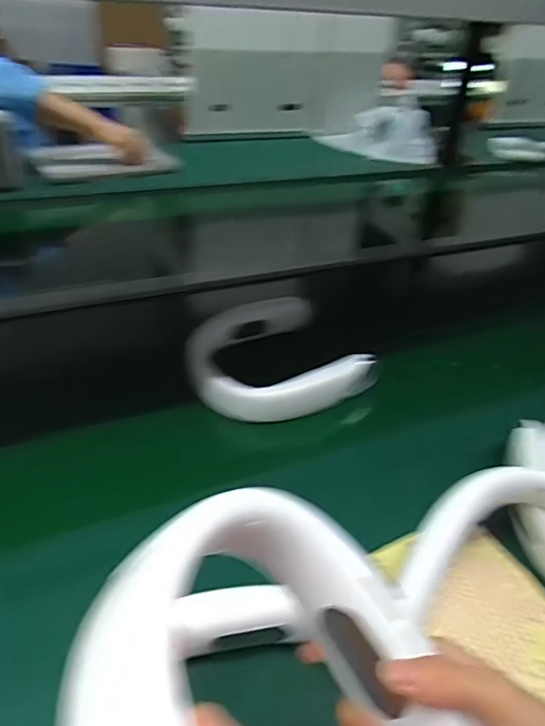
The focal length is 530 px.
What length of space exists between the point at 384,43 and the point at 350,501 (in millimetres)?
1327

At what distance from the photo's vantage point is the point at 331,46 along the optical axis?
149.7cm

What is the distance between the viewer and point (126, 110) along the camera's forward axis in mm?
2034

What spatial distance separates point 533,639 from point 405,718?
8.74 inches

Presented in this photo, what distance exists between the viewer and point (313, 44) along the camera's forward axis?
60.00 inches

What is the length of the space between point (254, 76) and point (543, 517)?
1.57 meters

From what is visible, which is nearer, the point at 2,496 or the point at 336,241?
the point at 2,496

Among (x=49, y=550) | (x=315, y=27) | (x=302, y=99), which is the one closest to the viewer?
(x=49, y=550)

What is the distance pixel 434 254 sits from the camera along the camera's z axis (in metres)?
1.69

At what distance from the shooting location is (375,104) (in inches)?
62.94

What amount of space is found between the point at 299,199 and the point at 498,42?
1056mm

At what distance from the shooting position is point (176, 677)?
16.2cm

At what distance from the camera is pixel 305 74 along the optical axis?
1.63 metres

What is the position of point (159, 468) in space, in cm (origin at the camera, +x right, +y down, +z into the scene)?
(-11.6, 10.8, 53.9)

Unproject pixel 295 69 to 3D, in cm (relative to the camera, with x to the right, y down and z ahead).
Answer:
(7.2, -91.0, 163.3)

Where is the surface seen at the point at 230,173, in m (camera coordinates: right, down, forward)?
(-0.138, -0.628, 1.748)

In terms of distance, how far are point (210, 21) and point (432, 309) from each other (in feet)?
3.65

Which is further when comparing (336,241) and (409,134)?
(336,241)

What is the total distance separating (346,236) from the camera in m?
1.87

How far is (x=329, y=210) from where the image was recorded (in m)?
1.81

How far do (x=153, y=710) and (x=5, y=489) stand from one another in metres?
0.42

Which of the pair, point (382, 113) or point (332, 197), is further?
point (332, 197)

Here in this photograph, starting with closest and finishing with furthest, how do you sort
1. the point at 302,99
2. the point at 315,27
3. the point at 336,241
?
1. the point at 315,27
2. the point at 302,99
3. the point at 336,241
